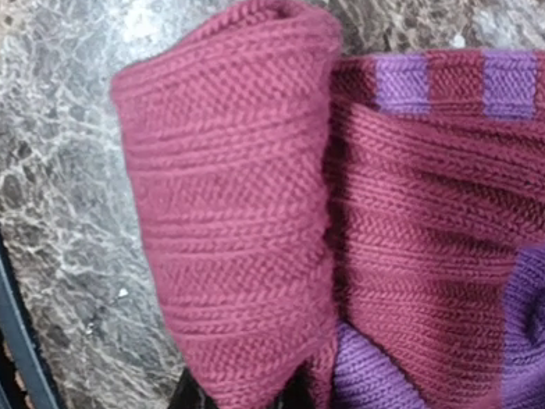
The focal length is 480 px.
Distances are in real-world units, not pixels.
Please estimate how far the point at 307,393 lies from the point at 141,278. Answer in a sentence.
A string stretched from the point at 307,393 to the point at 141,278 would measure 4.7 cm.

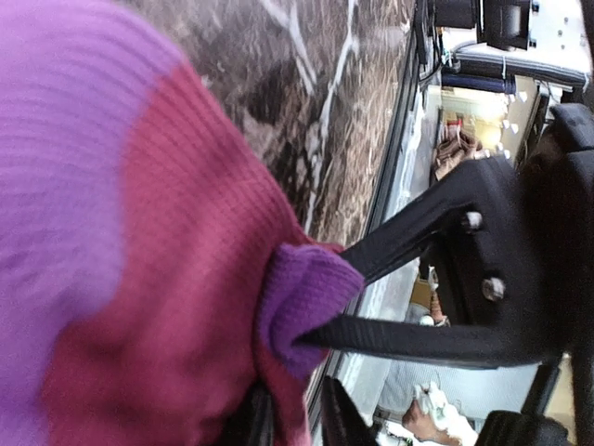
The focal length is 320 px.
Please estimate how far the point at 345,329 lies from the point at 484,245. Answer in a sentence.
A string stretched from the point at 345,329 to the point at 484,245 would measure 4.7 cm.

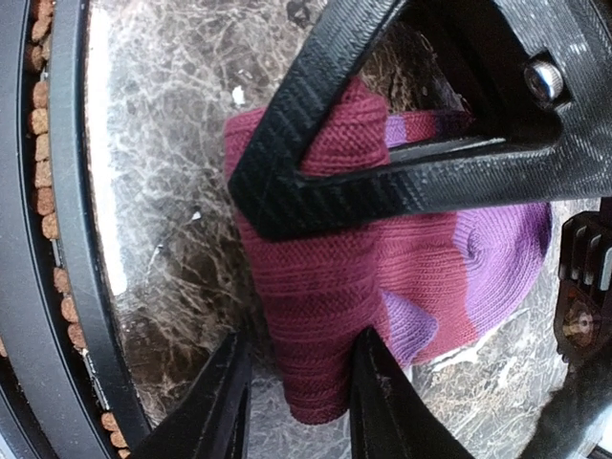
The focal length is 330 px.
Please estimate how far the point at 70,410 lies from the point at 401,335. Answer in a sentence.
A string stretched from the point at 70,410 to the point at 401,335 would measure 10.8 cm.

